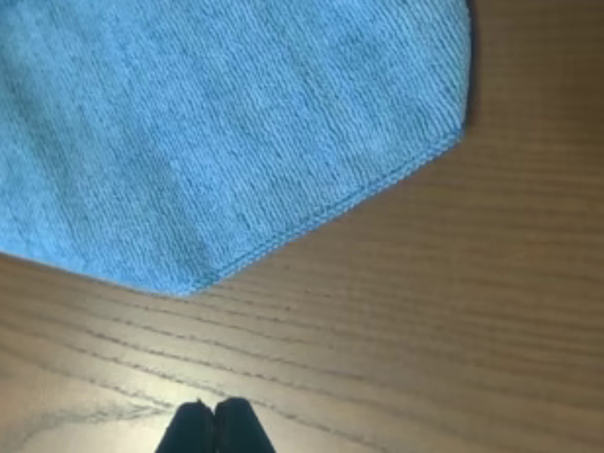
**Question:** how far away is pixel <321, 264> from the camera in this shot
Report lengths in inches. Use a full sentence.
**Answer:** Pixel <321, 264> appears at a camera distance of 9.7 in.

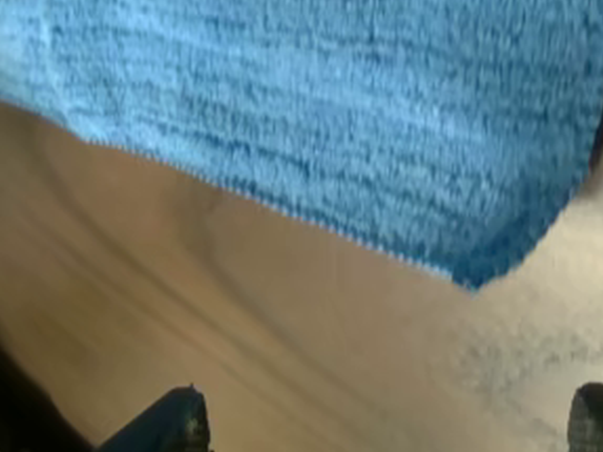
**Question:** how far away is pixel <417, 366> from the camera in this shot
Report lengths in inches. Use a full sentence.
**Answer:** Pixel <417, 366> appears at a camera distance of 6.0 in.

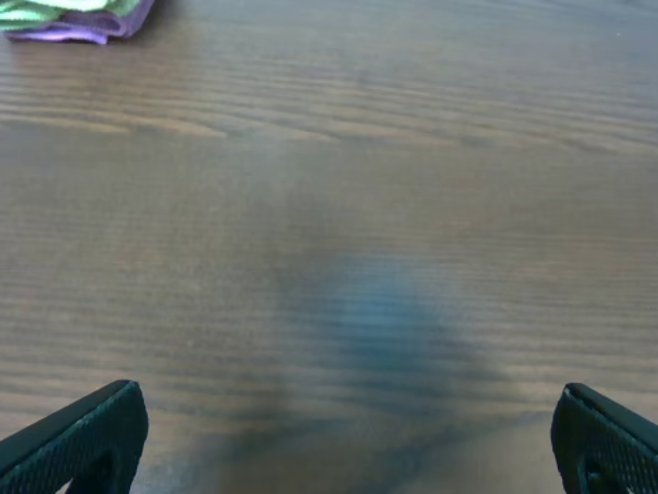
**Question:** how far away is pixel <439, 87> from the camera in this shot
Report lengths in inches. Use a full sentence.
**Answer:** Pixel <439, 87> appears at a camera distance of 13.7 in.

